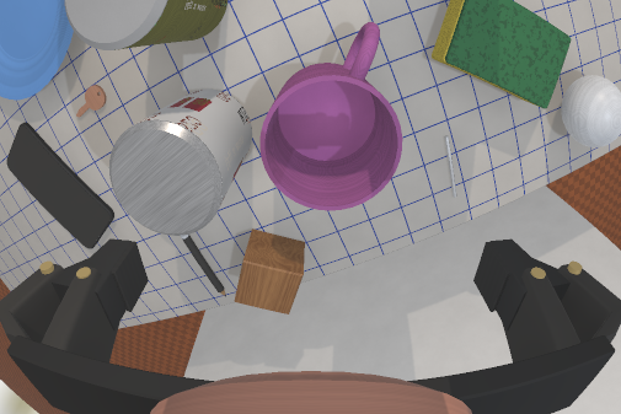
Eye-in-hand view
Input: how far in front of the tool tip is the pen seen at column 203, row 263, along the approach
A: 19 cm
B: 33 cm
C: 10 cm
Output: A: 19 cm
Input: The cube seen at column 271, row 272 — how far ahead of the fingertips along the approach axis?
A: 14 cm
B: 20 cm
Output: A: 14 cm
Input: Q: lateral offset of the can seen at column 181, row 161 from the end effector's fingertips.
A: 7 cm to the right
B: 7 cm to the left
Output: B: 7 cm to the left
